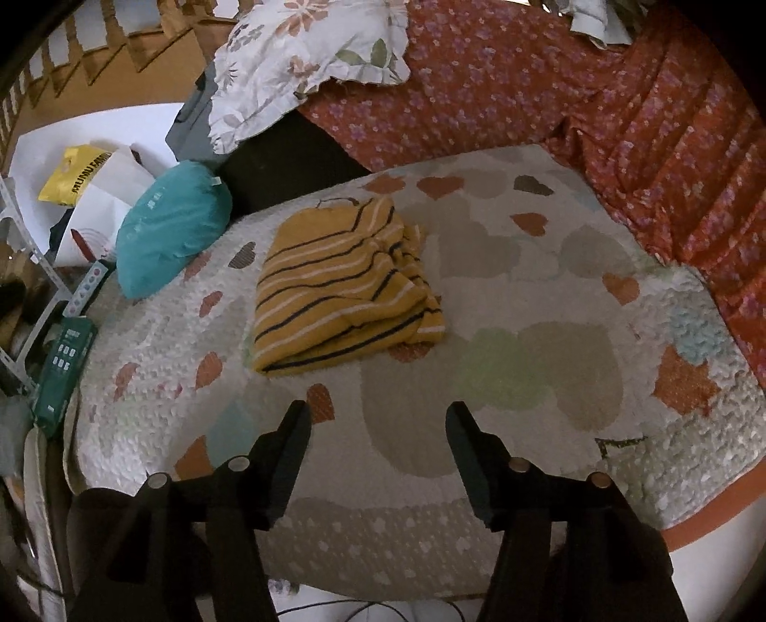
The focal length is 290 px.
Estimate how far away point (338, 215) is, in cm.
40.0
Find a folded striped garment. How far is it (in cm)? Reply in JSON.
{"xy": [345, 283], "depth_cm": 33.1}
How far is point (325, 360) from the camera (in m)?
0.311
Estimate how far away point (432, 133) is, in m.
0.541
